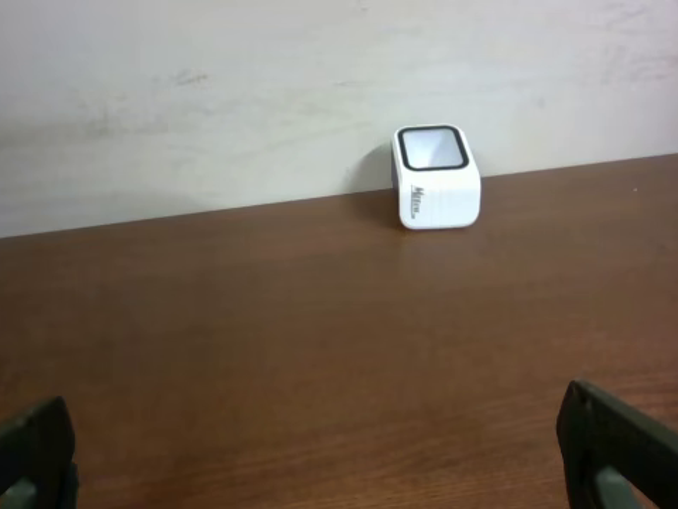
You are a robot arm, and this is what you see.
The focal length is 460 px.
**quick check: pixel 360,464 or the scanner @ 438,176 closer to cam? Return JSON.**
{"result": "pixel 360,464"}

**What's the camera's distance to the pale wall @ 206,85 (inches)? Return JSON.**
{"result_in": 21.2}

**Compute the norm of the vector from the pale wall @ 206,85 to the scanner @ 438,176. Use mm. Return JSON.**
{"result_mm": 292}

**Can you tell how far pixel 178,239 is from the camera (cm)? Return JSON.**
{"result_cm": 53.9}

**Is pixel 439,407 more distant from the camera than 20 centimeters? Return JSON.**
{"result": true}

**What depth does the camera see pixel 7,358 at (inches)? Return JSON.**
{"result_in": 14.3}

